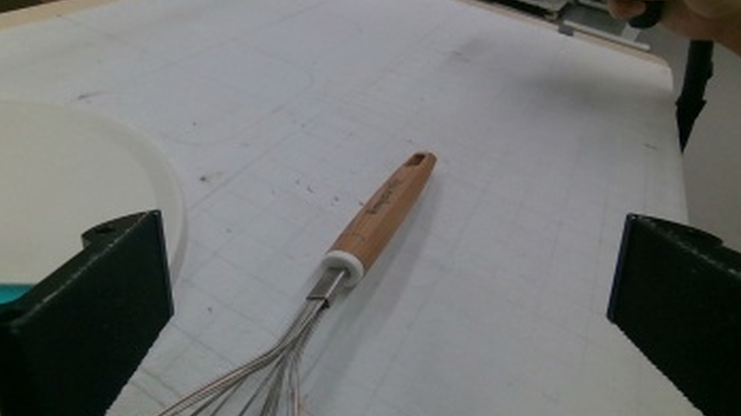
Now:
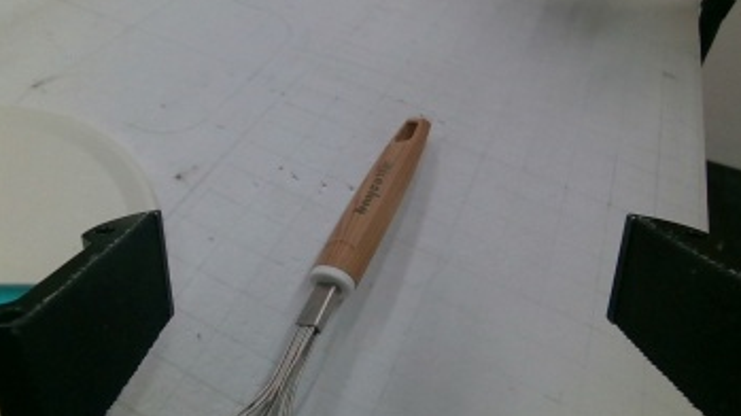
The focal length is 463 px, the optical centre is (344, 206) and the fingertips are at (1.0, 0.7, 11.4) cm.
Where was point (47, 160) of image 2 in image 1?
[89, 151]
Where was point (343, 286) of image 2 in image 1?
[353, 271]
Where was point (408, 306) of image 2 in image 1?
[411, 304]
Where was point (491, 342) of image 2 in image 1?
[490, 343]
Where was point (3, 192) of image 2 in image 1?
[45, 171]
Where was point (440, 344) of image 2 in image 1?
[441, 339]
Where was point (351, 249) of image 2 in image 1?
[362, 240]
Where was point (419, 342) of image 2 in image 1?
[421, 336]
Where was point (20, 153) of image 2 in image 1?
[64, 143]
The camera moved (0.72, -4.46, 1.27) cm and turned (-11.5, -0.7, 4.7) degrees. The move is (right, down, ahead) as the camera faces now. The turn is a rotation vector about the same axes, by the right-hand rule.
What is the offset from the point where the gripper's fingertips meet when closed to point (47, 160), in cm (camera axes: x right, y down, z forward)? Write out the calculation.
Match in image 1: (89, 151)
Lens distortion: small
Without the rotation = (89, 151) rotated by (11.5, 0.7, -4.7) degrees = (79, 76)
Shift in y = 76 - 160 = -84 px
Pixels from centre = 76 - 206 = -130 px
Depth = (focal length * move down - pixels from centre * move ahead) / shift = (463 * (-4.46) - (-130) * 1.27) / (-84) = (-2064.98 - (-165.1)) / (-84) = -1899.88 / (-84) = 22.6 cm
Right of the camera = (x - centre x) * depth / focal length = (47 - 344) * 22.6 / 463 = -14.5 cm
Down from the camera = (y - centre y) * depth / focal length = (160 - 206) * 22.6 / 463 = -2.2 cm
From the fingertips = (right, down, depth) - fingertips = (-14.5, -2.2, 22.6) - (1.0, 0.7, 11.4) = (-15.5, -2.9, 11.2) cm
Would the fingertips close on that exact spot? no
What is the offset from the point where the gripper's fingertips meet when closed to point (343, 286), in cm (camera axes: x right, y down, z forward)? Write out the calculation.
Match in image 1: (353, 271)
Lens distortion: small
Without the rotation = (353, 271) rotated by (11.5, 0.7, -4.7) degrees = (360, 177)
Shift in y = 177 - 286 = -109 px
Pixels from centre = 177 - 206 = -29 px
Depth = (focal length * move down - pixels from centre * move ahead) / shift = (463 * (-4.46) - (-29) * 1.27) / (-109) = (-2064.98 - (-36.83)) / (-109) = -2028.15 / (-109) = 18.6 cm
Right of the camera = (x - centre x) * depth / focal length = (343 - 344) * 18.6 / 463 = 0.0 cm
Down from the camera = (y - centre y) * depth / focal length = (286 - 206) * 18.6 / 463 = 3.2 cm
From the fingertips = (right, down, depth) - fingertips = (0.0, 3.2, 18.6) - (1.0, 0.7, 11.4) = (-1.0, 2.5, 7.2) cm
Would the fingertips close on that exact spot? no
